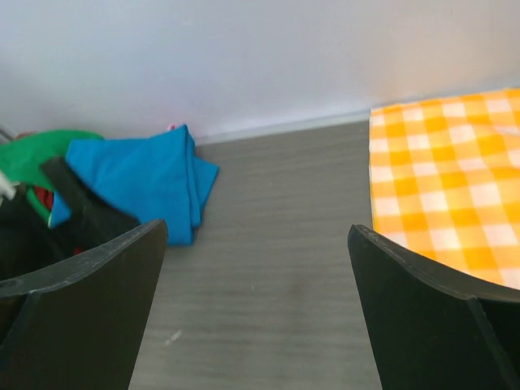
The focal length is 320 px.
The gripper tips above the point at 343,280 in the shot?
Yes.
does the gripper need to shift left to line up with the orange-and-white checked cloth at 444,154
No
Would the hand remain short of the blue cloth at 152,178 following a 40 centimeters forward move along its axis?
No
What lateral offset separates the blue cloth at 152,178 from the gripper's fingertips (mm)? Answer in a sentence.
Taken left-right from the claw, the blue cloth at 152,178 is located 160 millimeters left.
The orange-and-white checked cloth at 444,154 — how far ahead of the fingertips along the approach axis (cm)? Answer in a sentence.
Only counting the approach direction, the orange-and-white checked cloth at 444,154 is forward of the fingertip plane by 21.5 centimeters.
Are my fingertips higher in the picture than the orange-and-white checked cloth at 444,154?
No.
